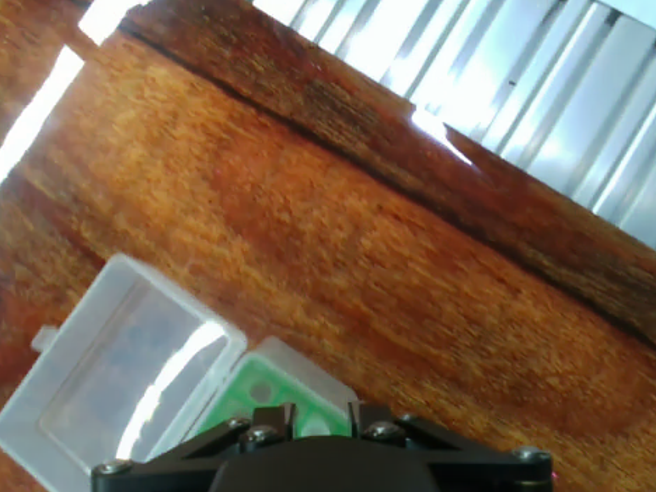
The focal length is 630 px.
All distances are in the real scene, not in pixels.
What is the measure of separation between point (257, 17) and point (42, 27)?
0.16m

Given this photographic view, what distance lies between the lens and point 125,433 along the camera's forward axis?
17.09 inches

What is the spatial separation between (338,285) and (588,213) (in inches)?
7.56

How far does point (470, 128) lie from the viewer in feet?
1.54

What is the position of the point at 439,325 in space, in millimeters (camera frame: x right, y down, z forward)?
(82, 59, 466)

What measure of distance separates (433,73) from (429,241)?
0.13 meters

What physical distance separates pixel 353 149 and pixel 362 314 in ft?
0.40

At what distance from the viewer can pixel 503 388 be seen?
1.525 ft

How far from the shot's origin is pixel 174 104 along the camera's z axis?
1.530 ft

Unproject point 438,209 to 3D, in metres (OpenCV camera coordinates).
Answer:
(0.082, -0.027, 0.467)

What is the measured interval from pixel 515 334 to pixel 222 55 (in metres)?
0.30

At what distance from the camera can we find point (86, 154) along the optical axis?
46.5 cm

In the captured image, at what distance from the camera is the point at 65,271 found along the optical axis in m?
0.46

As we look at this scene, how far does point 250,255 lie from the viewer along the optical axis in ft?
1.53

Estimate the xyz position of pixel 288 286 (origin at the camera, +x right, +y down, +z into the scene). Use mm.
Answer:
(-29, 30, 466)

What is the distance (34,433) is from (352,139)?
11.19 inches

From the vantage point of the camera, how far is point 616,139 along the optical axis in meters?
0.47

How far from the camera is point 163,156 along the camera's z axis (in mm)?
466
